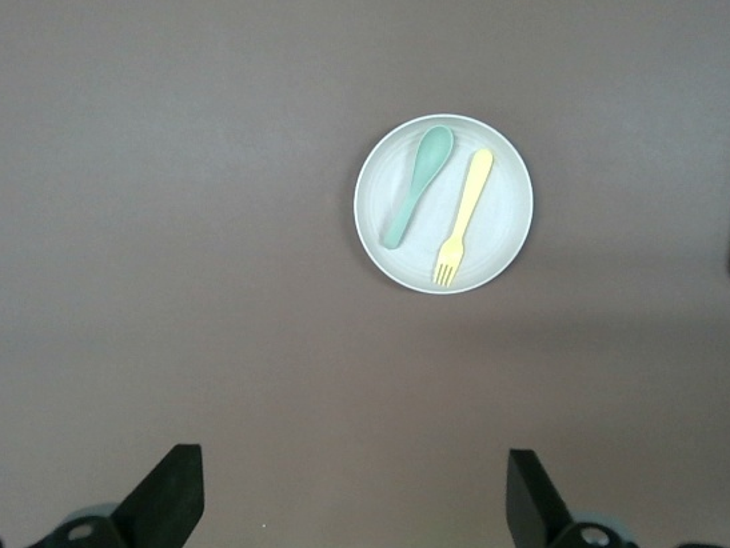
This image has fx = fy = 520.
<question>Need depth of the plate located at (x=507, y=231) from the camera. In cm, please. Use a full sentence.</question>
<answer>Looking through the camera, the plate located at (x=507, y=231) is about 59.2 cm away.</answer>
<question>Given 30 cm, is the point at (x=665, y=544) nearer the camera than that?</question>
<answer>No</answer>
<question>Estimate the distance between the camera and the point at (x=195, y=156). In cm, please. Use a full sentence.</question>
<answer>The camera is separated from the point at (x=195, y=156) by 60.1 cm.</answer>
